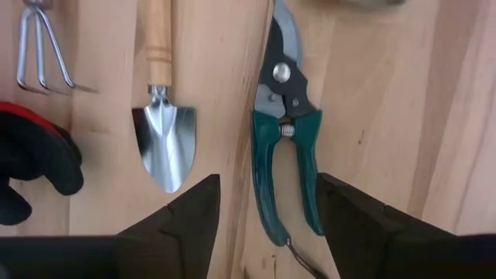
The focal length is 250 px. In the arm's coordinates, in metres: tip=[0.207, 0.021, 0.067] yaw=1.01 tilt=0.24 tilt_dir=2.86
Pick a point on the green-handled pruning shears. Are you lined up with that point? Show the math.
Green-handled pruning shears: pixel (308, 143)
Spot straight below the gripper: (267, 156)
Gap right in the picture ≈ 0.028 m
Gap up in the picture ≈ 0.008 m
Picture right, in the arm's axes = (cos(yaw), sin(yaw)) = (cos(1.01), sin(1.01)) = (0.532, 0.847)
Picture up, in the arm's axes = (-sin(yaw), cos(yaw)) = (-0.847, 0.532)
Move = gap right * picture right + gap up * picture up = 0.028 * (0.532, 0.847) + 0.008 * (-0.847, 0.532) = (0.008, 0.028) m
New position = tip + move = (0.207, 0.021) + (0.008, 0.028) = (0.215, 0.049) m
Length of the move = sqrt(0.008^2 + 0.028^2) = 0.029 m
Lined up (within 0.02 m)? 0.029 >= 0.02, so no
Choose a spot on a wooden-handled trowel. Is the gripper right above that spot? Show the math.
Wooden-handled trowel: pixel (164, 116)
Spot straight below the gripper: (267, 156)
Gap right in the picture ≈ -0.074 m
Gap up in the picture ≈ 0.026 m
Picture right, in the arm's axes = (cos(yaw), sin(yaw)) = (cos(1.01), sin(1.01)) = (0.532, 0.847)
Picture up, in the arm's axes = (-sin(yaw), cos(yaw)) = (-0.847, 0.532)
Move = gap right * picture right + gap up * picture up = -0.074 * (0.532, 0.847) + 0.026 * (-0.847, 0.532) = (-0.061, -0.049) m
New position = tip + move = (0.207, 0.021) + (-0.061, -0.049) = (0.146, -0.028) m
Length of the move = sqrt((-0.061)^2 + (-0.049)^2) = 0.078 m
Lined up (within 0.02 m)? 0.078 >= 0.02, so no
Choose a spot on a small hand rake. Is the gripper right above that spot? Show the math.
Small hand rake: pixel (39, 49)
Spot straight below the gripper: (267, 156)
Gap right in the picture ≈ -0.152 m
Gap up in the picture ≈ 0.071 m
Picture right, in the arm's axes = (cos(yaw), sin(yaw)) = (cos(1.01), sin(1.01)) = (0.532, 0.847)
Picture up, in the arm's axes = (-sin(yaw), cos(yaw)) = (-0.847, 0.532)
Move = gap right * picture right + gap up * picture up = -0.152 * (0.532, 0.847) + 0.071 * (-0.847, 0.532) = (-0.141, -0.091) m
New position = tip + move = (0.207, 0.021) + (-0.141, -0.091) = (0.066, -0.070) m
Length of the move = sqrt((-0.141)^2 + (-0.091)^2) = 0.168 m
Lined up (within 0.02 m)? 0.168 >= 0.02, so no
